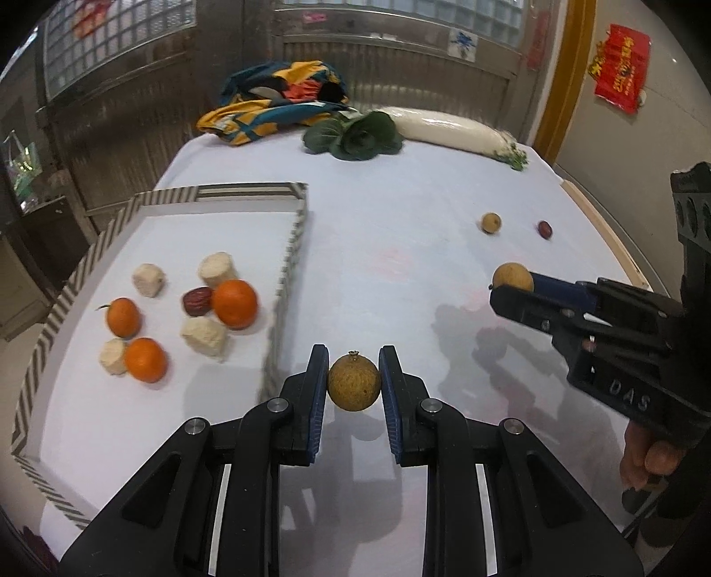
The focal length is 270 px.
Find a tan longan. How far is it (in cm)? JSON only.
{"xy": [354, 382], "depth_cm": 10.3}
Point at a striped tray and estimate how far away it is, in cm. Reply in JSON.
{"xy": [291, 248], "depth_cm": 19.5}
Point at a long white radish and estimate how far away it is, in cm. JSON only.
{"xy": [449, 128], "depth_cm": 43.3}
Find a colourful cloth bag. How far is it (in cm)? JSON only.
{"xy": [275, 100], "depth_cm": 41.3}
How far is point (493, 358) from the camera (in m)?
0.187
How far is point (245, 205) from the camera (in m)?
0.272
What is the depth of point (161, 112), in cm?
49.1
